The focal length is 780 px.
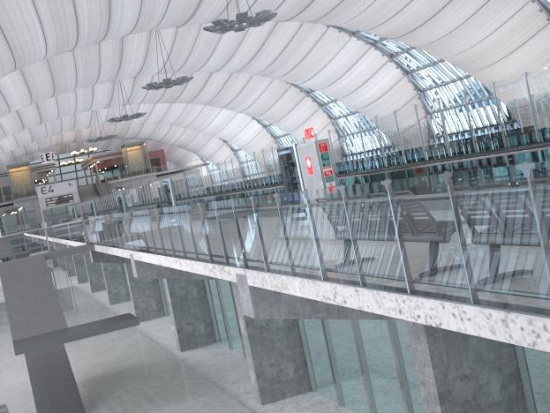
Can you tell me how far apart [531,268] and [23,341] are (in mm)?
19749

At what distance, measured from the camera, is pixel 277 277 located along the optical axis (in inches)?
414

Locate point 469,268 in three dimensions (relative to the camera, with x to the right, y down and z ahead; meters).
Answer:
(1.50, 0.48, 6.25)

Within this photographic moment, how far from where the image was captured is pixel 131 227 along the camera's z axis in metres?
20.4

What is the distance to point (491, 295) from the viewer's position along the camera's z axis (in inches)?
238

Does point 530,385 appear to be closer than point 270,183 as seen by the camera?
Yes

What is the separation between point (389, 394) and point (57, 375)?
42.5ft

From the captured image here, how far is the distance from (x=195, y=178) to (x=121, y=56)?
27.1m

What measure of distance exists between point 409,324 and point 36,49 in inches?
1436

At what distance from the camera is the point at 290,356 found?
22737 millimetres

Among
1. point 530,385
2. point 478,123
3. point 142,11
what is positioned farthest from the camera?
point 142,11

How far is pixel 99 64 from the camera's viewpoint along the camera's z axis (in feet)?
201

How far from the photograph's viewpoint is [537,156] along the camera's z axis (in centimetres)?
1245

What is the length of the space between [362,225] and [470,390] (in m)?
6.40

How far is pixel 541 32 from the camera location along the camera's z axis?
5246cm

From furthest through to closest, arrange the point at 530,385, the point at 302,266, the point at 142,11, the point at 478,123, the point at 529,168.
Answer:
1. the point at 142,11
2. the point at 478,123
3. the point at 530,385
4. the point at 302,266
5. the point at 529,168

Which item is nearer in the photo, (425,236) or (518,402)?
(425,236)

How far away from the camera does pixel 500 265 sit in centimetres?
587

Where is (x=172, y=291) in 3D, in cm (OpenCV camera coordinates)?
(-416, 345, 3170)

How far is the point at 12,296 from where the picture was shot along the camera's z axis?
25683 mm

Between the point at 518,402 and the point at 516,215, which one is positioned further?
the point at 518,402

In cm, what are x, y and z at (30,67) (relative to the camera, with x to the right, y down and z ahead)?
(-1842, -1047, 5750)

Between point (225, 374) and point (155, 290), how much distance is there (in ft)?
51.1
